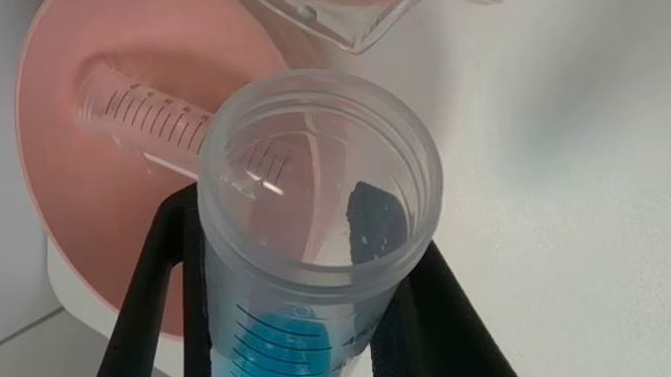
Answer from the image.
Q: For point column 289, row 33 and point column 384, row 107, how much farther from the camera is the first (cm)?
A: 16.1 cm more distance.
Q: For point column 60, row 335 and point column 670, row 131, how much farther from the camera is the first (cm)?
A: 20.9 cm more distance.
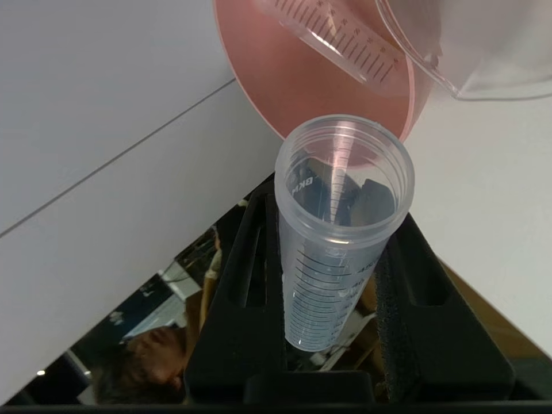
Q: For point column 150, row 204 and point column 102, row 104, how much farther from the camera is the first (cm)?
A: 19.5 cm more distance.
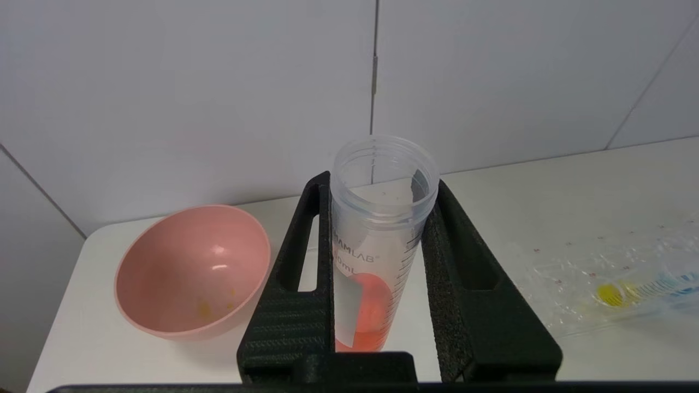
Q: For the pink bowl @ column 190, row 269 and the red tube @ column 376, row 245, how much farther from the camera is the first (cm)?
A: 30.0 cm more distance.
